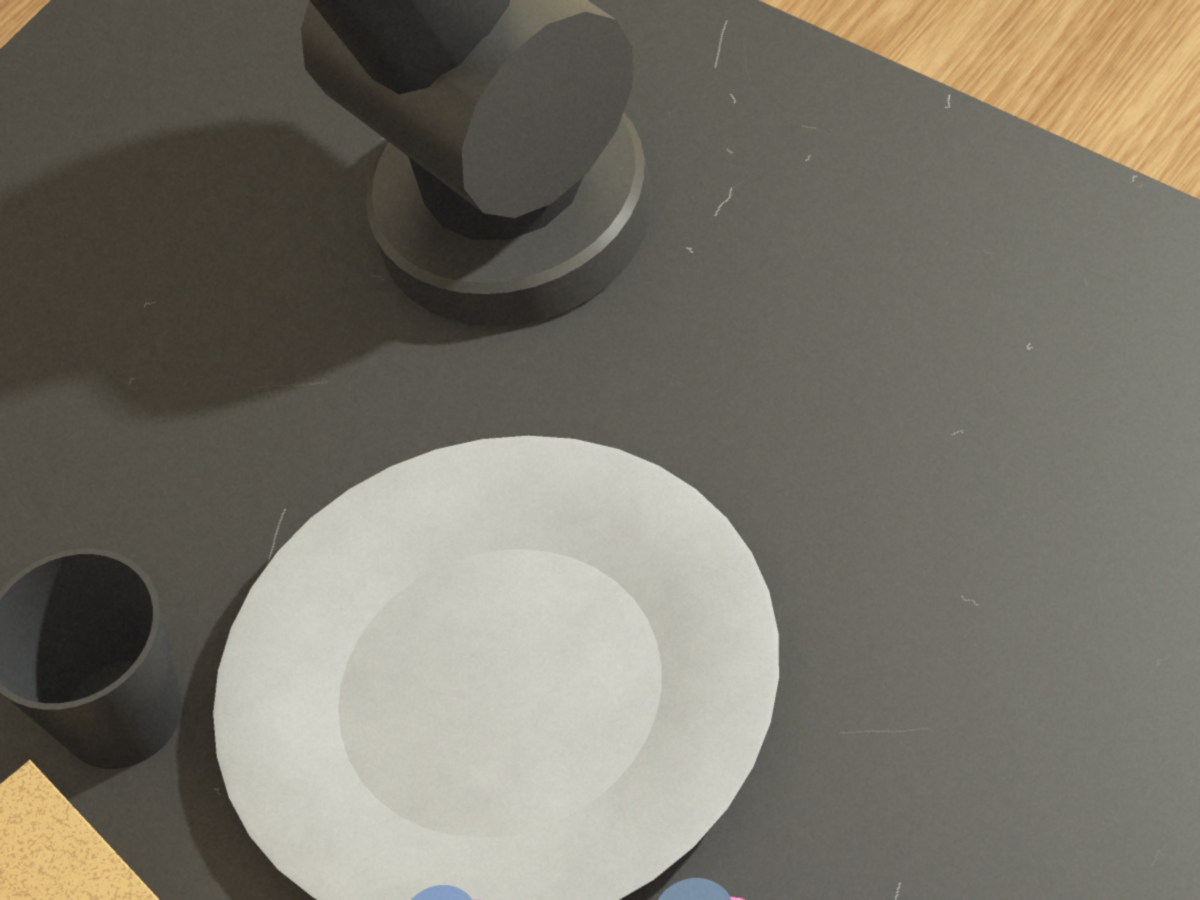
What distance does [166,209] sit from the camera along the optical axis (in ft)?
5.097

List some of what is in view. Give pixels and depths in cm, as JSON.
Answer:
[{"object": "plate", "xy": [497, 678], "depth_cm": 135.1}]

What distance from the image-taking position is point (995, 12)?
8.433ft

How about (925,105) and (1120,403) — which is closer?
(1120,403)

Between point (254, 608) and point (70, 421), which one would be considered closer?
point (254, 608)

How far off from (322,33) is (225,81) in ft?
0.709

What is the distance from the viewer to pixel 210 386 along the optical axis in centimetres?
148.1

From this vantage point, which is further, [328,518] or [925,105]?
[925,105]

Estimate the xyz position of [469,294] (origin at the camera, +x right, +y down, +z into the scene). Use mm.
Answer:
(-65, -77, 1448)

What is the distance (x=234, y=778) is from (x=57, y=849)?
0.094 m

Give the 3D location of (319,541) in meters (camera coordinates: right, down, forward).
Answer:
(-0.134, 0.044, 1.396)

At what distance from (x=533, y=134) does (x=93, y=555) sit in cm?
28.4

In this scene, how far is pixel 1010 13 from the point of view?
8.421ft

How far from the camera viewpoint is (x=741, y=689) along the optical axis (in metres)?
1.313

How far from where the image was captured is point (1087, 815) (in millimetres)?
1266

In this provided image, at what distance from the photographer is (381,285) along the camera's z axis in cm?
149.9

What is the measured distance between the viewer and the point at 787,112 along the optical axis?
1.519 meters

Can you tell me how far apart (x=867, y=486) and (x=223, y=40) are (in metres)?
0.477
